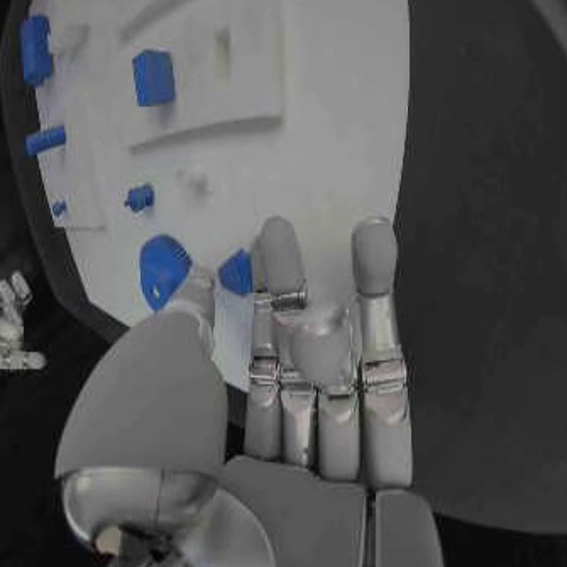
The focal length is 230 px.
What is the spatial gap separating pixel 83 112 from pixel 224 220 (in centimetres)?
15.2

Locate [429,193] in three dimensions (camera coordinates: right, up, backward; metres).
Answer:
(0.066, 0.034, -0.092)

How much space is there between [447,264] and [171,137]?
156 mm

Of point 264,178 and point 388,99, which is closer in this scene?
point 388,99

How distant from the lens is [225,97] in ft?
0.304

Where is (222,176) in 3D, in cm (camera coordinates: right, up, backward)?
(-3.1, 4.7, -11.7)

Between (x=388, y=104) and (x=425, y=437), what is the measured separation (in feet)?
0.541

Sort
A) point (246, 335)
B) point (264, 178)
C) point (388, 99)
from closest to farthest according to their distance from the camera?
point (388, 99) < point (264, 178) < point (246, 335)

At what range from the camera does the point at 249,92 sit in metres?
0.089

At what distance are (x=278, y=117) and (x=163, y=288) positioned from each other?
108 millimetres

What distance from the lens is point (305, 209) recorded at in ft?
0.361

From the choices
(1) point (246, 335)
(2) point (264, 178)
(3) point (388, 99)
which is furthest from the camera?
(1) point (246, 335)

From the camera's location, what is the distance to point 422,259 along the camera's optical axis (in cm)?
10.3

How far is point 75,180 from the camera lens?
146 mm

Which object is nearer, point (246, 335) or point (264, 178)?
point (264, 178)

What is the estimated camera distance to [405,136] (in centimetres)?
8.4

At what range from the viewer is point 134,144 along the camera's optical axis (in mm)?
118

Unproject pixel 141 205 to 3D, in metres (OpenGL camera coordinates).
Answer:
(-0.091, 0.044, -0.129)

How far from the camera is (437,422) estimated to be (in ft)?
0.418

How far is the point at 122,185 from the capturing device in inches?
5.60

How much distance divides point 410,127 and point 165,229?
0.150 meters

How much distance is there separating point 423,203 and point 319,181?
49 mm
